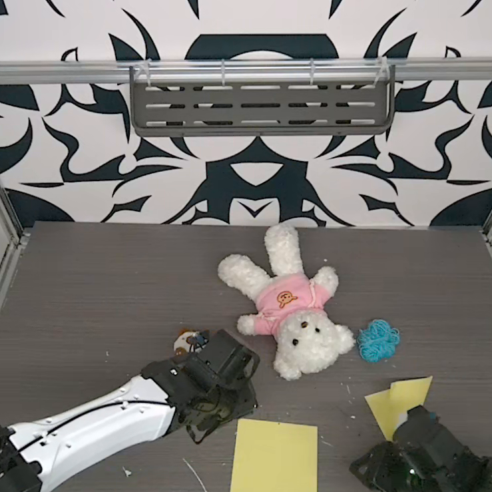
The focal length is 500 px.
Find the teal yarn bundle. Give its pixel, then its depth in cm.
(378, 343), 100.0 cm
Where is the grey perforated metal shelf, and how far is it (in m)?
(220, 98), 0.968 m
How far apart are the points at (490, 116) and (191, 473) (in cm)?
91.9
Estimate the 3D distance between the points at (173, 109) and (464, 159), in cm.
64.7
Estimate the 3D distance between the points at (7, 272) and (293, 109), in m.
0.761
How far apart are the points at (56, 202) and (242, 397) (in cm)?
71.6
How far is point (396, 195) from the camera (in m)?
1.200
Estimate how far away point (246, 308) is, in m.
1.057
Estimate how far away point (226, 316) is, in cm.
106.4
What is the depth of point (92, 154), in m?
1.100
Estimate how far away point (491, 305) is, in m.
1.111
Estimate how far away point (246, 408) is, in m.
0.746
